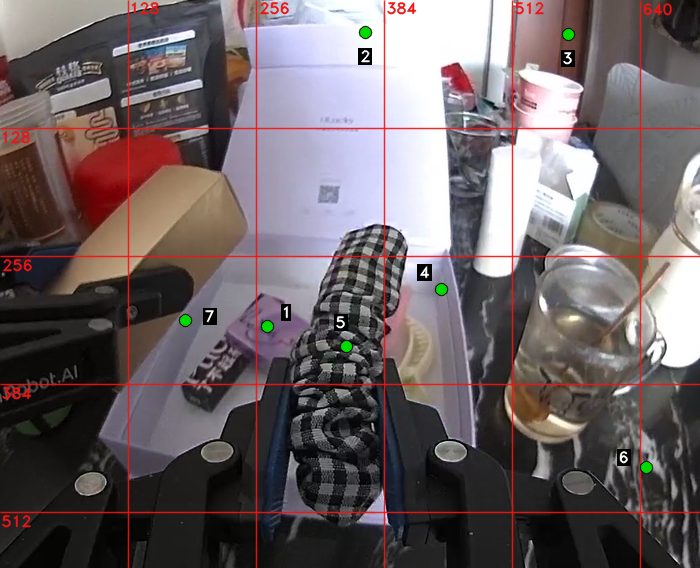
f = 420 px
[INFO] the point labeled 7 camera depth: 33.3 centimetres.
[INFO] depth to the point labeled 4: 37.0 centimetres.
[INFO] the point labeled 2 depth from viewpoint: 40.1 centimetres.
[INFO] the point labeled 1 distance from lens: 32.1 centimetres.
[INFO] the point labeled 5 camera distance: 11.4 centimetres.
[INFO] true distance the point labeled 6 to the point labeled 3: 390.5 centimetres.
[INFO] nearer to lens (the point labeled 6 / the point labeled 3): The point labeled 6.
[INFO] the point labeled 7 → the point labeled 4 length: 22.3 centimetres.
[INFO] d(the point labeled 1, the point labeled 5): 21.6 centimetres.
